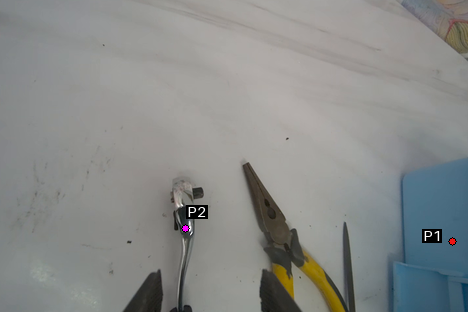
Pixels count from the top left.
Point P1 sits 230 mm from the gripper's fingertips.
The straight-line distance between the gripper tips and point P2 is 61 mm.
